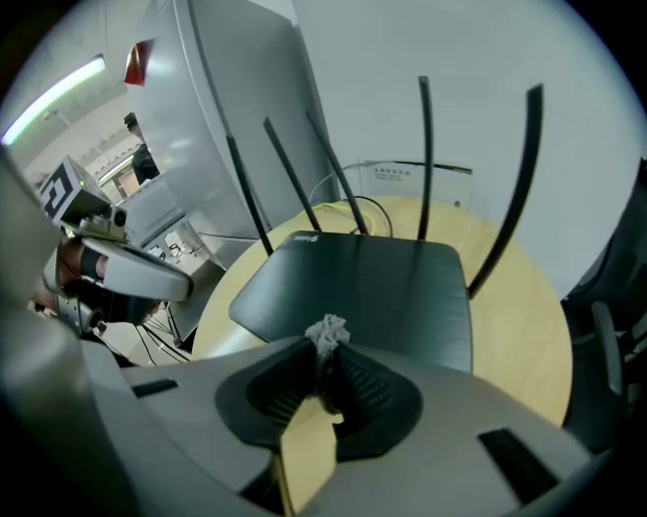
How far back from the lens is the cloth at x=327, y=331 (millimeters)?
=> Approx. 109 mm
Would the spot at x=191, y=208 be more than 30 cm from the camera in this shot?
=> Yes
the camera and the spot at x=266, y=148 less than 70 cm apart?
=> Yes
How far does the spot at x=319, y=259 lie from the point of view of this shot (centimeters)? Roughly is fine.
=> Approx. 20 cm
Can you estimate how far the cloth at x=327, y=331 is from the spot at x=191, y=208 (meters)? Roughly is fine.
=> Approx. 0.72 m
